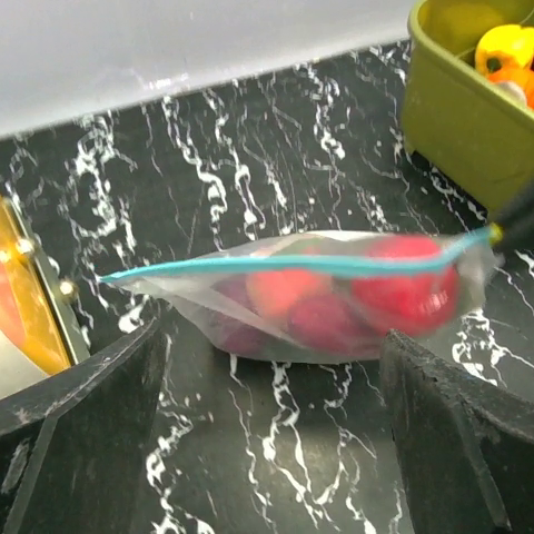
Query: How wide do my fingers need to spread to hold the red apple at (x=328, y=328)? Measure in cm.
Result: Just about 5.9 cm.
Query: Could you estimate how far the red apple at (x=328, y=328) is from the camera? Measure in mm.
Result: 322 mm, roughly.
